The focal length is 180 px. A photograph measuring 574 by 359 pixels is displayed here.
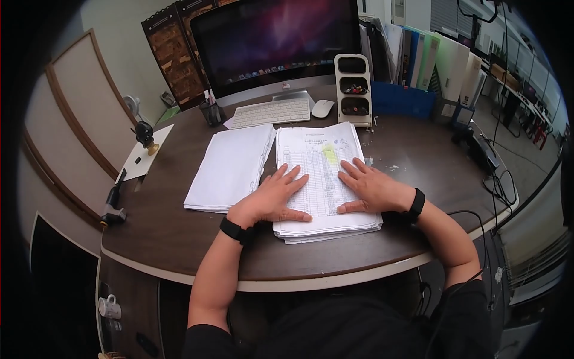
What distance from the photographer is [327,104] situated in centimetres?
57.8

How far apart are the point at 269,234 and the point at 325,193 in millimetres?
146

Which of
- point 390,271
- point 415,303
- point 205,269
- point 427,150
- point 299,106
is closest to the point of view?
point 205,269

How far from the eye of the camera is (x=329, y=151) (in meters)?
0.46

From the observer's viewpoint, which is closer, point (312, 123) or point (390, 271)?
point (390, 271)

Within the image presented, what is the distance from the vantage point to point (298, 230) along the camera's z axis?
0.35 m

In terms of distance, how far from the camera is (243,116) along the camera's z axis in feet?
1.99

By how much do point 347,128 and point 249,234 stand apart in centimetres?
36.7

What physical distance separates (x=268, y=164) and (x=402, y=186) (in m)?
0.33

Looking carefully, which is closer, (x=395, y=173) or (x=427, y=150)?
(x=395, y=173)

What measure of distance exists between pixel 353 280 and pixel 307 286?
9.0 centimetres

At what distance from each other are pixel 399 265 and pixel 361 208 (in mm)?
149

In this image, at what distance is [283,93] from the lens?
2.352ft

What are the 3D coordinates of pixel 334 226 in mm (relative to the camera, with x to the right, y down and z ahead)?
(74, 80, 344)

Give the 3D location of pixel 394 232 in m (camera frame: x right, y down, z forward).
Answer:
(0.205, 0.099, 0.333)

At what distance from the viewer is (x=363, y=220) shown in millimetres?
337

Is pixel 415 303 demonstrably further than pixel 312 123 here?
No

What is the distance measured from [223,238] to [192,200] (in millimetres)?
204

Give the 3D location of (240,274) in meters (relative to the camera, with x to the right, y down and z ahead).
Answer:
(-0.113, 0.182, 0.329)

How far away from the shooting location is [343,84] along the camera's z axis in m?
0.47

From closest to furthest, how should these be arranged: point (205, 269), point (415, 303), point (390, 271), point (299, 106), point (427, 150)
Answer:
1. point (205, 269)
2. point (390, 271)
3. point (415, 303)
4. point (427, 150)
5. point (299, 106)

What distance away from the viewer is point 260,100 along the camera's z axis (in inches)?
27.19

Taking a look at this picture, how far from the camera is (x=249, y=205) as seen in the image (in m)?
0.31
